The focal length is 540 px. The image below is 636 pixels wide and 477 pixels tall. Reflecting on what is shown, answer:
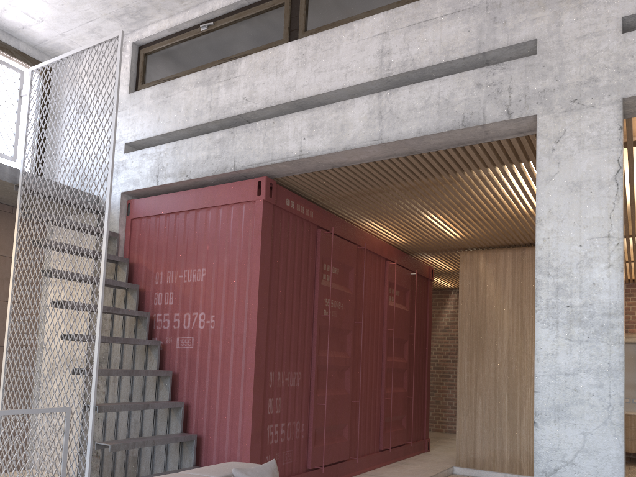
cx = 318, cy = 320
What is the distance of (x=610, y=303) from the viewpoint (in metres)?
3.47

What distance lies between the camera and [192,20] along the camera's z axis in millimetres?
5736

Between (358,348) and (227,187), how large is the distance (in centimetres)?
265

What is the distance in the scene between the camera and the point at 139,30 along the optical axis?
613 centimetres

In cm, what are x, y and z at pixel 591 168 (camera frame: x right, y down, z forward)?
(181, -101, 360)

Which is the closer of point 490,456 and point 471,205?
point 471,205

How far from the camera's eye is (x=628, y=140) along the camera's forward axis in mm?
4172

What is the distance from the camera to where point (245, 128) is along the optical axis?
519 centimetres

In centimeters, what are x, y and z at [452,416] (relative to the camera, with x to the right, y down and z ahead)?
(292, 208, 1182)

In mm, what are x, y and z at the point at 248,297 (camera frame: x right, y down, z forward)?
(-659, -215, 5137)

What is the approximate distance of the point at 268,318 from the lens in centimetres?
524

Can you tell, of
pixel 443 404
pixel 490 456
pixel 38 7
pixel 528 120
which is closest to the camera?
pixel 528 120

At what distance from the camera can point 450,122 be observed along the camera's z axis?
4140 mm

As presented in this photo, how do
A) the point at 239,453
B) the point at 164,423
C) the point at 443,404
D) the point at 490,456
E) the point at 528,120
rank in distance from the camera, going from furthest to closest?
the point at 443,404 > the point at 490,456 > the point at 164,423 > the point at 239,453 > the point at 528,120

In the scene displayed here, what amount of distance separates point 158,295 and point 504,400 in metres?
4.79

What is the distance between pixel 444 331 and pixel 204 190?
25.7 feet

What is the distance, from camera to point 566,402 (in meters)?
3.55

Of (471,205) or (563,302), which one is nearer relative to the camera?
(563,302)

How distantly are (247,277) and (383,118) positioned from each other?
187cm

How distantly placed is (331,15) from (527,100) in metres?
2.10

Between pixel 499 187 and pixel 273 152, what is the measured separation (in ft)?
7.34

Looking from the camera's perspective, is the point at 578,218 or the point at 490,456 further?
the point at 490,456

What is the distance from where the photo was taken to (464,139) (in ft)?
14.0
